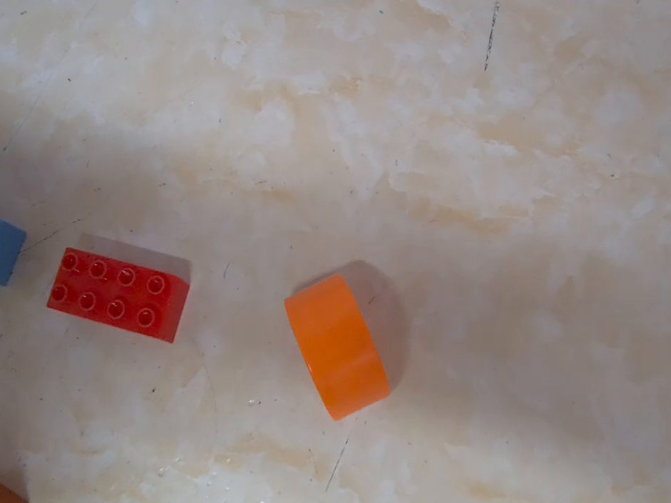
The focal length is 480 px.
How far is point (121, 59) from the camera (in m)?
0.30
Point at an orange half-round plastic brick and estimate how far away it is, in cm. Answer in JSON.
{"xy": [339, 354], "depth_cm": 22.0}
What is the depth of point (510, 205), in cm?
26.3
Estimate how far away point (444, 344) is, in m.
0.25
